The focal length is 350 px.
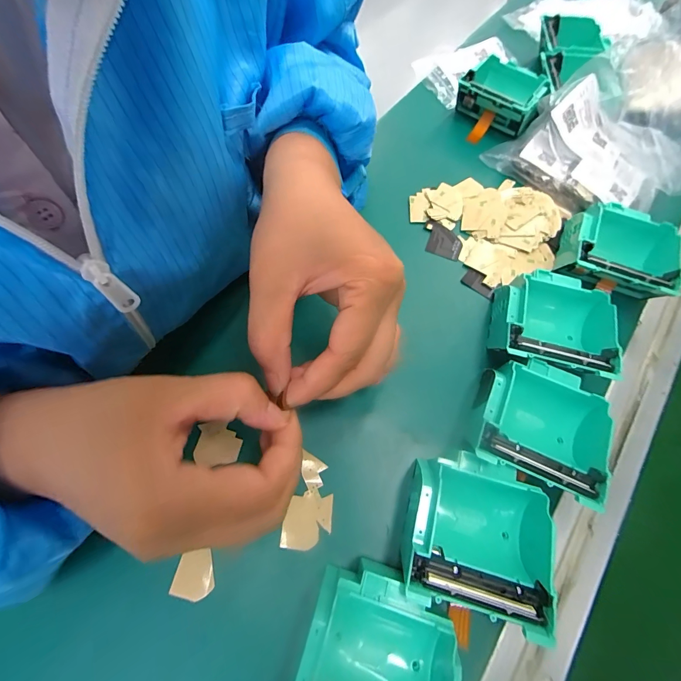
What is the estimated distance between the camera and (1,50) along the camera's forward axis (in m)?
0.125

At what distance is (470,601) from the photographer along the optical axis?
6.93 inches

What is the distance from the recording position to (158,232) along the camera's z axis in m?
0.170

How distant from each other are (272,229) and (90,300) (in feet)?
0.289

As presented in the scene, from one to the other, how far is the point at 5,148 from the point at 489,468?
0.877 ft

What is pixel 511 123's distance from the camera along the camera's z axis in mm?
365

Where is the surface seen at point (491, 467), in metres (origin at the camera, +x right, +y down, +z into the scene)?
(0.089, 0.075, 0.208)

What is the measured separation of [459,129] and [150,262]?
35.3cm

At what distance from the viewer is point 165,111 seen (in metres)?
0.152

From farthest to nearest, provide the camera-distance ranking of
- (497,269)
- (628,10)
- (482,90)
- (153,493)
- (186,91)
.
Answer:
(628,10), (482,90), (497,269), (186,91), (153,493)

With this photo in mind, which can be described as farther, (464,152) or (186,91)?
(464,152)

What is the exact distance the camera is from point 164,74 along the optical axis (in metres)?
0.146

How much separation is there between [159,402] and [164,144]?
11.4 centimetres

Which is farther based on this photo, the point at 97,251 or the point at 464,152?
the point at 464,152

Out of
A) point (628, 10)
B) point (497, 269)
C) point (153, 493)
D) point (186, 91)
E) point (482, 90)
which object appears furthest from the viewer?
point (628, 10)

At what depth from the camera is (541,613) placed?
0.571 ft

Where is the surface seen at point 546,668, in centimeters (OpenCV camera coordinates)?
(11.4, 18.1, 19.5)

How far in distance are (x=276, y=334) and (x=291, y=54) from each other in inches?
6.17

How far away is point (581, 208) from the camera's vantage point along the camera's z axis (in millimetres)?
317

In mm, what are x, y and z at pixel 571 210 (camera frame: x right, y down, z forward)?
(213, -120, 325)

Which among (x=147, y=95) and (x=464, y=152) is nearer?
(x=147, y=95)

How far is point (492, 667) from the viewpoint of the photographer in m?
0.194

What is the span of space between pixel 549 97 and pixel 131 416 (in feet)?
1.407
